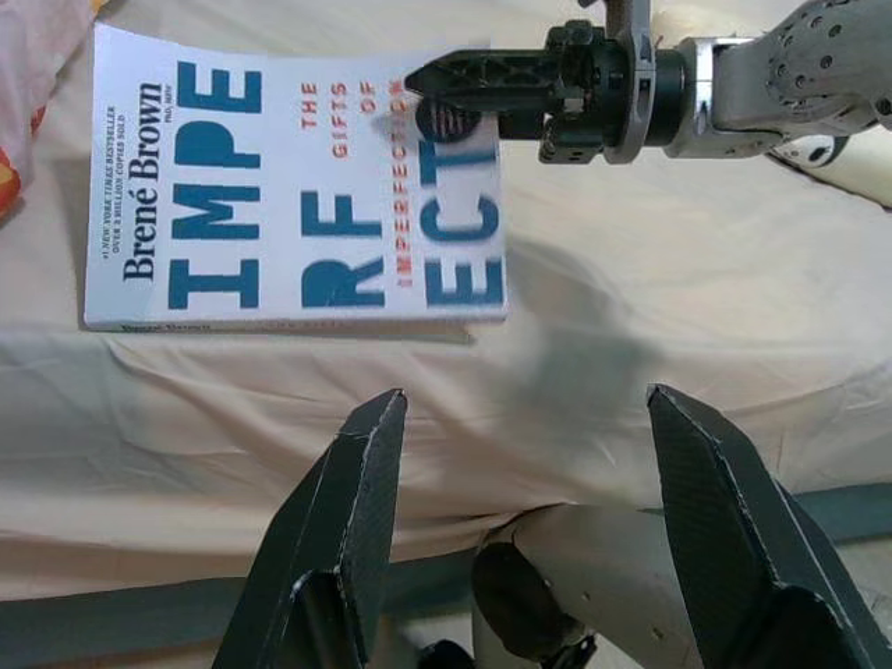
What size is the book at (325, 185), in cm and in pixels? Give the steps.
Physical size ≈ 19.2 cm
Opposite edges: (91, 176), (498, 193)
Size in pixels = √((498 - 91)² + (193 - 176)²) = 407 px
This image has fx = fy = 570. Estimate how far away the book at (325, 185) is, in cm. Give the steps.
Distance = focal length · physical size / size in pixels = 570 · 19.2 / 407 = 26.9 cm
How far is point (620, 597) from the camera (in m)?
0.311
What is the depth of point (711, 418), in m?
0.093
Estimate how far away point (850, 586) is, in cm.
6.7
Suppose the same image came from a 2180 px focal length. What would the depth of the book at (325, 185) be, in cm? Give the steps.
Distance = focal length · physical size / size in pixels = 2180 · 19.2 / 407 = 102.8 cm
